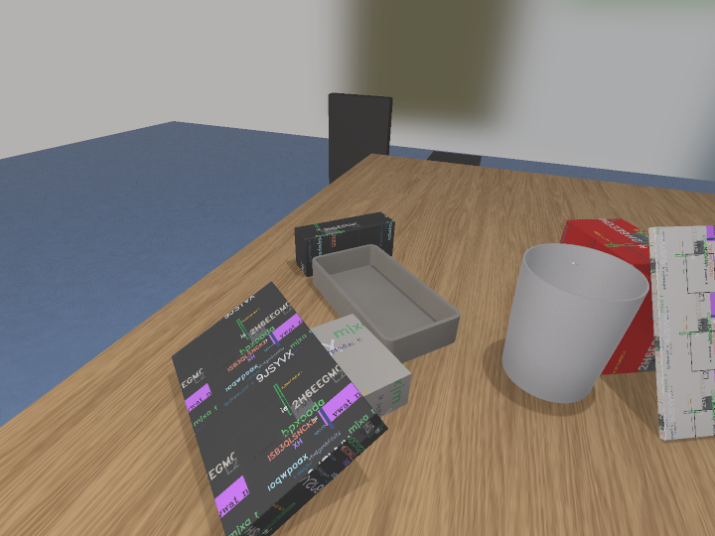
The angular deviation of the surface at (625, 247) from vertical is 90 deg.
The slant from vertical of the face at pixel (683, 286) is 32 deg.
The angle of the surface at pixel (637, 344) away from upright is 0 deg.
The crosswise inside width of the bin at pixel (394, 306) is 6.9 cm.
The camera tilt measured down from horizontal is 30 deg.
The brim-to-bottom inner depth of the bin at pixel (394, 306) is 2.4 cm.
